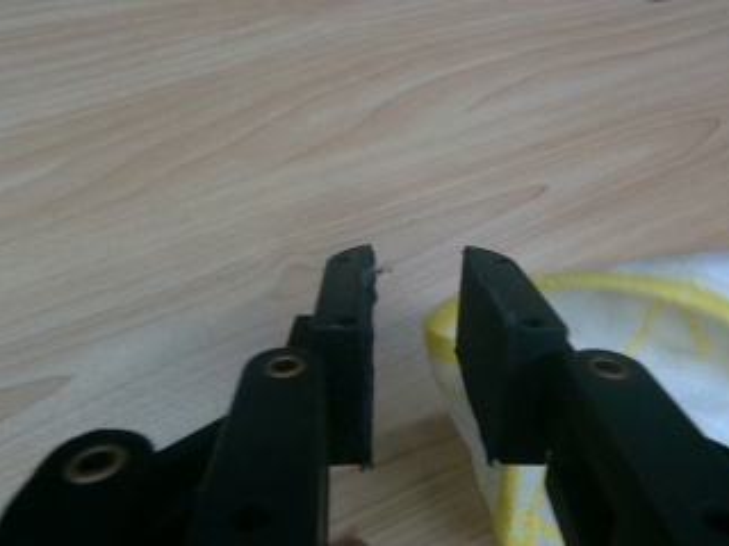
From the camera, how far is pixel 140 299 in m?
0.159

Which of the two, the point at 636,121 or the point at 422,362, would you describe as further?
the point at 636,121

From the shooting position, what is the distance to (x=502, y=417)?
74 mm

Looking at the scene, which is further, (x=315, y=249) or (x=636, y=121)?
(x=636, y=121)

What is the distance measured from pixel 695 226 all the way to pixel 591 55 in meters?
0.098

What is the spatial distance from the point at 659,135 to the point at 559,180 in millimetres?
58

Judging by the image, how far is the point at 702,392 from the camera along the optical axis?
0.152 m

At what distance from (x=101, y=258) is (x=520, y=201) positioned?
0.493 ft

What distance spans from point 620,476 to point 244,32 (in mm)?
228

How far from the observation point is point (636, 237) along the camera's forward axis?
0.184 metres

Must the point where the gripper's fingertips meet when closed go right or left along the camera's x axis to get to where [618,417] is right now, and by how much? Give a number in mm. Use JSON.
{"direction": "right", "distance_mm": 20}

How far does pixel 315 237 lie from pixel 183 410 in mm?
70

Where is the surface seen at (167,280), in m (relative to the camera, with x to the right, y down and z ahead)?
(-0.064, 0.003, 0.162)

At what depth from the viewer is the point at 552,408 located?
7.0 cm

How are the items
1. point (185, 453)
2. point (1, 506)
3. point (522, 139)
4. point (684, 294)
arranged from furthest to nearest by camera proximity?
point (522, 139) → point (684, 294) → point (1, 506) → point (185, 453)

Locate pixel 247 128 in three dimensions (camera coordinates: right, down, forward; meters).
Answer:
(-0.046, -0.057, 0.195)

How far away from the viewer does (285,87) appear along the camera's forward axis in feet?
0.681

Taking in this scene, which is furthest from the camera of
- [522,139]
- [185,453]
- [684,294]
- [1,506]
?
[522,139]

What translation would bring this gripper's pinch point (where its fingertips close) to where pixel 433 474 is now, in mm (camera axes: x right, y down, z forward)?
(9, 50, 26)

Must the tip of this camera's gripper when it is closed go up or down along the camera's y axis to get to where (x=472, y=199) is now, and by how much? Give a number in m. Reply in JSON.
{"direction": "up", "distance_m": 0.036}

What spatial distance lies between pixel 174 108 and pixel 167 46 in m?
0.037

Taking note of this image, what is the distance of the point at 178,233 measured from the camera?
17.1cm

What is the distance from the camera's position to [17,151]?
0.182 meters

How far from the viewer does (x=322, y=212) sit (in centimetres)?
17.9

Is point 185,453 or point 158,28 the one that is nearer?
point 185,453

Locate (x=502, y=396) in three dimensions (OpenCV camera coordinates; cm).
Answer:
(2.1, 1.9, 7.4)

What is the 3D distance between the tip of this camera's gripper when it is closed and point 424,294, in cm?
5.4
